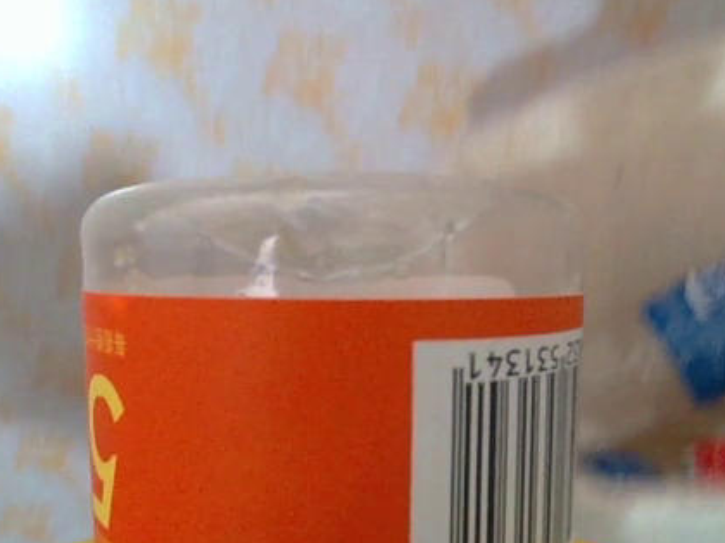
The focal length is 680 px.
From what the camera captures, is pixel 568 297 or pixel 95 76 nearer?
pixel 568 297

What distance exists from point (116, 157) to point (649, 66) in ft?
1.096

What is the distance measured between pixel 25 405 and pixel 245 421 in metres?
0.573

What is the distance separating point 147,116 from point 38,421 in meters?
0.288

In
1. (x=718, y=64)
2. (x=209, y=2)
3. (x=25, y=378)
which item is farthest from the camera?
(x=25, y=378)

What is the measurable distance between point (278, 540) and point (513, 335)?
0.029 metres

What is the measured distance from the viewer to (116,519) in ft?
0.213

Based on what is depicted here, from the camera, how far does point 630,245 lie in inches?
15.28

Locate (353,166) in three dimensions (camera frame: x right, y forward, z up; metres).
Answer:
(-0.007, 0.486, 0.074)

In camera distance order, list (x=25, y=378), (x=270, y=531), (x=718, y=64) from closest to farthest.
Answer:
(x=270, y=531) < (x=718, y=64) < (x=25, y=378)

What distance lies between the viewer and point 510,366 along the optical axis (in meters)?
0.064

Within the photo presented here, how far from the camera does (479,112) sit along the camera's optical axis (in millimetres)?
478

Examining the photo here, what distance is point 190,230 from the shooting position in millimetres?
62

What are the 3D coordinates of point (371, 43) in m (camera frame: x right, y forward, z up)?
(0.006, 0.449, 0.147)

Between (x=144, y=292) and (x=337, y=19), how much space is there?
16.14 inches

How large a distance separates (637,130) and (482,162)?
0.275 ft

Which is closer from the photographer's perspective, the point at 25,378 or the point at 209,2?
the point at 209,2

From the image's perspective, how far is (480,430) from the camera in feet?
0.203

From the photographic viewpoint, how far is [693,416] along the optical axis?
0.345 m

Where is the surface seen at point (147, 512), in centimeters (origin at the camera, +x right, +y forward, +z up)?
(-2.0, 6.2, -2.3)

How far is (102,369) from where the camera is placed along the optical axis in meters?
0.066

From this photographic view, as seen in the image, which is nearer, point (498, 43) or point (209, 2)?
point (209, 2)

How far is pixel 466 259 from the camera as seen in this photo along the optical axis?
0.062 meters
